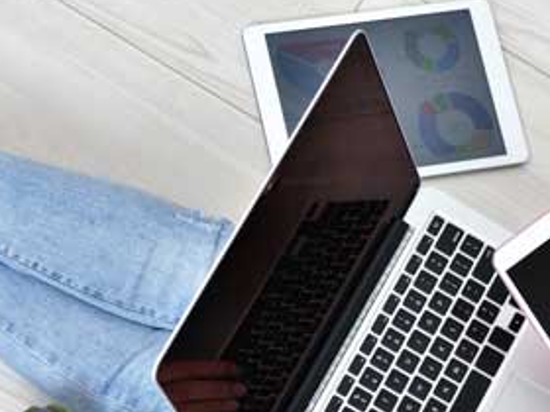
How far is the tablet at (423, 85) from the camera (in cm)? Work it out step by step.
Edges: (257, 112), (512, 82)
Actual span: about 30.2 cm
Apparent span = sqrt((512 - 257)^2 + (112 - 82)^2) = 257 px
Focal length: about 1140 px
Depth = focal length * actual span / apparent span = 1140 * 30.2 / 257 = 134.0 cm
